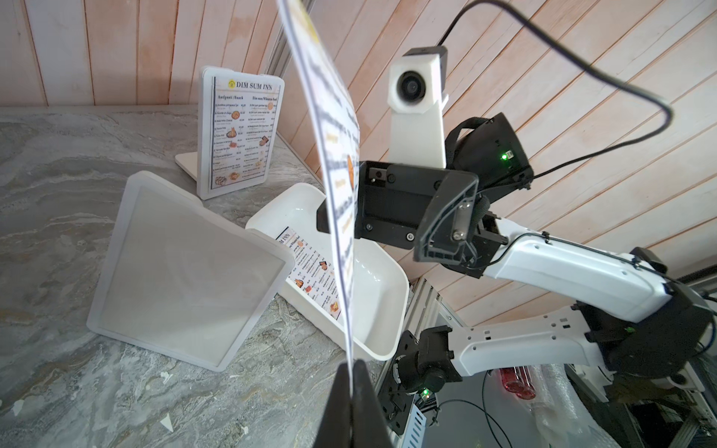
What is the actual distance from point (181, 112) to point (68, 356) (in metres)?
0.48

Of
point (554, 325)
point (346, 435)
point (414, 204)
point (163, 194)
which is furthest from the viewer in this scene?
point (554, 325)

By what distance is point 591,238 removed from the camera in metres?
0.57

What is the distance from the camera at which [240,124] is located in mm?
453

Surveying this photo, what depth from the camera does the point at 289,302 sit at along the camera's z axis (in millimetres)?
460

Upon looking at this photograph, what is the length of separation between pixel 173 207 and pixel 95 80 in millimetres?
426

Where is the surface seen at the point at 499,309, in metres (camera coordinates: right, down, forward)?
(0.422, 0.216, 0.718)

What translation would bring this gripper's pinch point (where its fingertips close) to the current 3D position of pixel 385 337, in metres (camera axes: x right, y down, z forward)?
(0.066, 0.154, 0.410)

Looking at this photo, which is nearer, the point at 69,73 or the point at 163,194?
the point at 163,194

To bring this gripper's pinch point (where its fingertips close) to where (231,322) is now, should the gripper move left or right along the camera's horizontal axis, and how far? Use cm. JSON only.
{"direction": "left", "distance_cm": 14.8}

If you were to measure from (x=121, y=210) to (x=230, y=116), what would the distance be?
0.25m

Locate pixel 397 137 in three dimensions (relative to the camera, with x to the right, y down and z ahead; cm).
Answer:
(3.7, -6.9, 20.2)

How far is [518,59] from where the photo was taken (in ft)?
1.70

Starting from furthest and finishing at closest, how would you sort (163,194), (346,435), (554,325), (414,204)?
(554,325)
(163,194)
(414,204)
(346,435)

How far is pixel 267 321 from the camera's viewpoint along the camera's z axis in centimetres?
43.0

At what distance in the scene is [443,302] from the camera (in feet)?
2.52

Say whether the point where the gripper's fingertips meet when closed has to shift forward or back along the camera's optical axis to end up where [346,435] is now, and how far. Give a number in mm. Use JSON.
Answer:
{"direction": "back", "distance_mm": 33}

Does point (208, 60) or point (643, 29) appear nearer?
point (643, 29)

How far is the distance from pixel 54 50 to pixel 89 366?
1.467 ft

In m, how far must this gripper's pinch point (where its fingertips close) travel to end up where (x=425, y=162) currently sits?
0.16

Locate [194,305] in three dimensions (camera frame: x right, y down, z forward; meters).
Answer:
(-0.183, 0.083, 0.290)

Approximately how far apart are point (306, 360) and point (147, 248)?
0.29 meters

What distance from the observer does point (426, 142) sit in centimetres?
19.7

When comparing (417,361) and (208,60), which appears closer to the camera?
(417,361)

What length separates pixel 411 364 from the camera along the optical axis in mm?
487

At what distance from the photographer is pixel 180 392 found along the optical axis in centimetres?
31.9

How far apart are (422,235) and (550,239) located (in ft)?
0.87
